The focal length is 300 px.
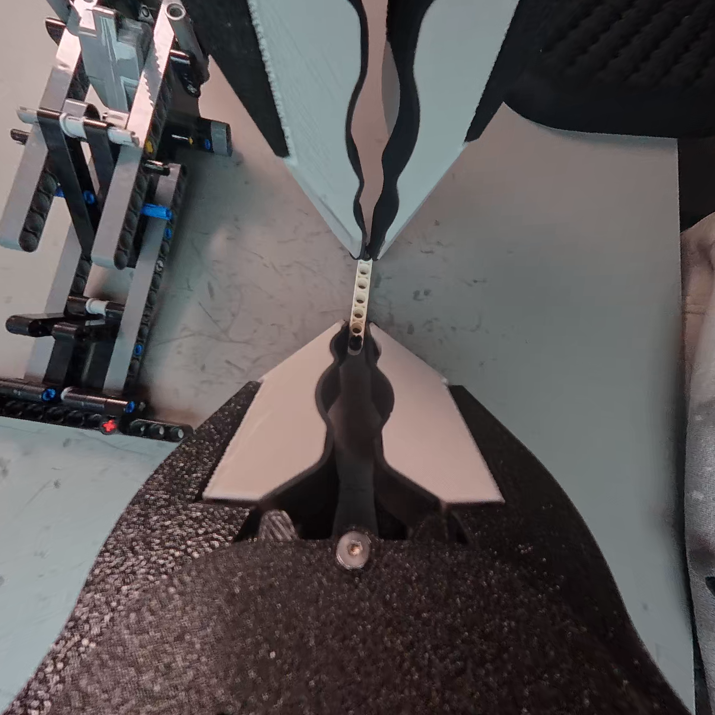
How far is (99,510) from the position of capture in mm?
127

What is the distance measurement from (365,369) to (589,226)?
0.546 ft

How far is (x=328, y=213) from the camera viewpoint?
0.391ft

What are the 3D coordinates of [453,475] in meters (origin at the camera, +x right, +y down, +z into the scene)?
(0.022, 0.027, 0.069)

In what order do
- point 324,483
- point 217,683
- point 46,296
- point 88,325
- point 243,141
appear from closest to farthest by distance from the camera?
point 217,683, point 324,483, point 88,325, point 46,296, point 243,141

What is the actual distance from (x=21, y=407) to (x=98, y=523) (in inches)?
2.23

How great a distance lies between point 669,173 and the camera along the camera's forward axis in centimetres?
19.9

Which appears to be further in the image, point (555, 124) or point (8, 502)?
point (555, 124)

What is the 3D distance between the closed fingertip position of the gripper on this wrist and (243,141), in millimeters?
131

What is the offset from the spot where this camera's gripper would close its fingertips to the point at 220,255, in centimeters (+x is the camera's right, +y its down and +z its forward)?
(-7.2, -3.9, 0.5)

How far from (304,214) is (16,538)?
0.19 metres

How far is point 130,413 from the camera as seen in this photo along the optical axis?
126 mm

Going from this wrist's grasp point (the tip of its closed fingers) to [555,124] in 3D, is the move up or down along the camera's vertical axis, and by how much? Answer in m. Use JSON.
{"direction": "up", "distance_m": 0.138}

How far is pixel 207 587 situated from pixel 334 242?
6.11 inches

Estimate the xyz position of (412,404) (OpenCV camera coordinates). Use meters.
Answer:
(0.016, 0.014, 0.089)

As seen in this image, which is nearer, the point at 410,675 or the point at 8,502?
the point at 410,675

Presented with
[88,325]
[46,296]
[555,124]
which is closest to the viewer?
[88,325]

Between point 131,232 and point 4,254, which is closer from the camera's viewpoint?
point 131,232

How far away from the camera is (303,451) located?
7.4cm

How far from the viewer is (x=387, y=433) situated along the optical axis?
79 mm

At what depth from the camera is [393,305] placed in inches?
6.33

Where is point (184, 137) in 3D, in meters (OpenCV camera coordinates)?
(-0.083, -0.106, 0.145)

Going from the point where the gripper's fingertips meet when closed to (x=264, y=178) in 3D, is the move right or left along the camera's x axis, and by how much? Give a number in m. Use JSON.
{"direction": "left", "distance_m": 0.053}

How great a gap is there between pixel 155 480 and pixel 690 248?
298 mm

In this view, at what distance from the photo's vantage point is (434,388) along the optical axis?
3.74 inches

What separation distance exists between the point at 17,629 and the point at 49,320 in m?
0.12

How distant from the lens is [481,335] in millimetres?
162
